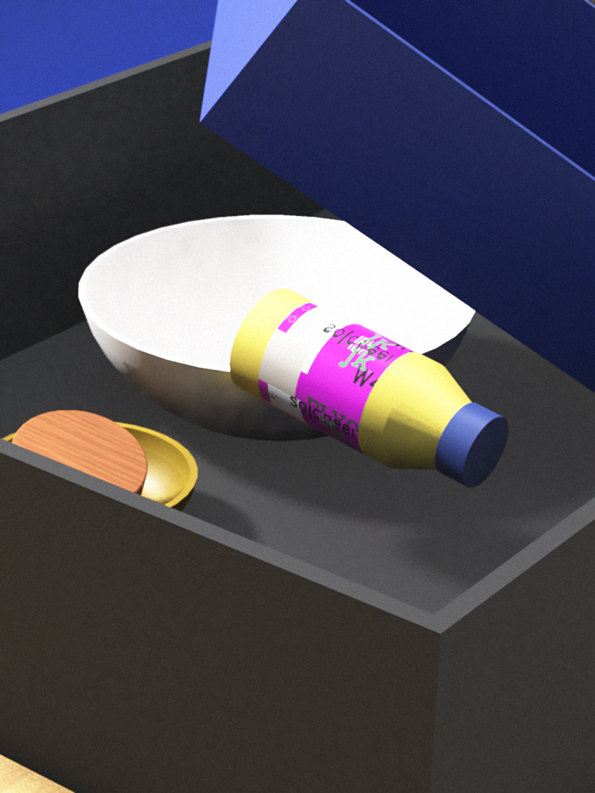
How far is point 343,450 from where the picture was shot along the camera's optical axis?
0.975 meters

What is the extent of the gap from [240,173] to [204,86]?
0.207 feet

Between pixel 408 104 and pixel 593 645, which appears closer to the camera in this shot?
pixel 593 645

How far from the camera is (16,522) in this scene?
2.366 feet

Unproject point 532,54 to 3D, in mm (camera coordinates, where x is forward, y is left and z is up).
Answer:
(1028, -109, 158)

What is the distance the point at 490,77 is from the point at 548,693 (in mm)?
416

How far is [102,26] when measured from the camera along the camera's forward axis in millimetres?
4155

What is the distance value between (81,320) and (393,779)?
18.82 inches

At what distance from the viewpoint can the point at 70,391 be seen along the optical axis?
1.020 m

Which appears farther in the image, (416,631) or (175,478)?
(175,478)

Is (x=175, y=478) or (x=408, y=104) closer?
(x=408, y=104)

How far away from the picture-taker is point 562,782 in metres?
0.725

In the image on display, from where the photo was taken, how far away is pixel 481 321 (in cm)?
110.4

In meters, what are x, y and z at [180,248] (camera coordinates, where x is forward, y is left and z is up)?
(1.057, 0.056, 0.070)

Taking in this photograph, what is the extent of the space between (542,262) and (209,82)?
145 millimetres

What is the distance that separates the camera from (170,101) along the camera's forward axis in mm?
1095

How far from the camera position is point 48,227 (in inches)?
41.26
